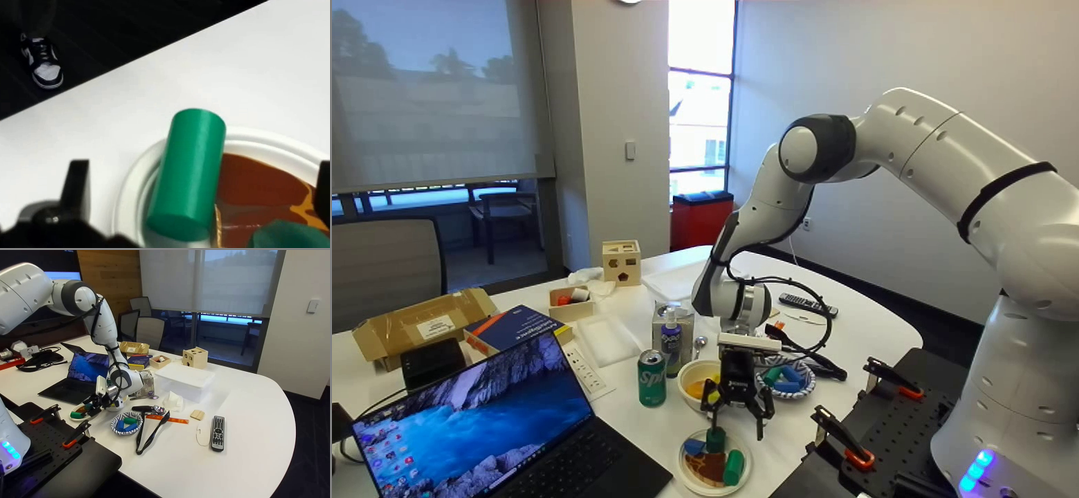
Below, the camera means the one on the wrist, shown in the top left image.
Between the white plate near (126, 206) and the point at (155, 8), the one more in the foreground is the white plate near (126, 206).
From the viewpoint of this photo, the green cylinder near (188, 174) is 198 mm away.
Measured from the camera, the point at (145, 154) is 227 mm away.
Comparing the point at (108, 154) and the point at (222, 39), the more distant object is the point at (222, 39).
